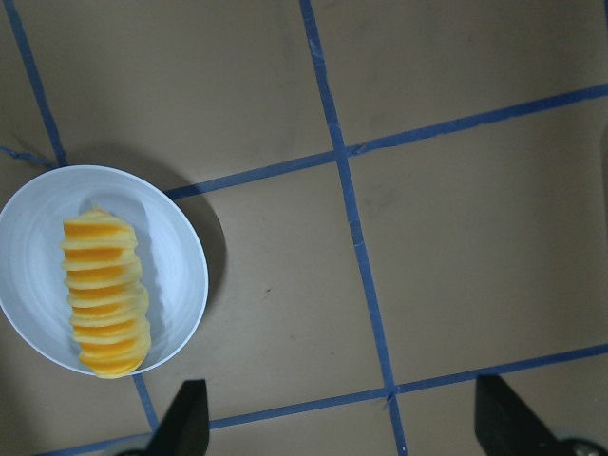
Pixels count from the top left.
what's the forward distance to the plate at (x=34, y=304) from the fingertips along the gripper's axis The axial distance from the jaws to the plate at (x=34, y=304) is 25.8 cm.
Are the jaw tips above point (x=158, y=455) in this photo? Yes.
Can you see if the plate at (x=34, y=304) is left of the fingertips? yes
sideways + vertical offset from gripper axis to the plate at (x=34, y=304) The in-plane displacement from the gripper axis to the plate at (x=34, y=304) amounts to 27.3 cm to the left and 4.5 cm down.
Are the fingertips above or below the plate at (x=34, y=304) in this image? The fingertips appear below the plate at (x=34, y=304) in the image.
